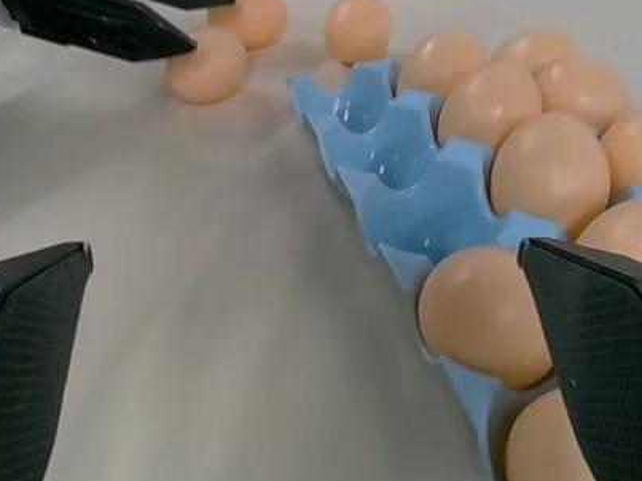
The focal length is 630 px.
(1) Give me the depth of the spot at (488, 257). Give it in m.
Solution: 0.198
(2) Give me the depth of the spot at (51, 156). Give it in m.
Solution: 0.313
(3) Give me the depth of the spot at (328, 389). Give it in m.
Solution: 0.210
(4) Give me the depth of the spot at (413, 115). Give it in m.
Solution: 0.283
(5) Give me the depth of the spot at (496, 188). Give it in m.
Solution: 0.242
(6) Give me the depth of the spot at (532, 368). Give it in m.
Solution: 0.188
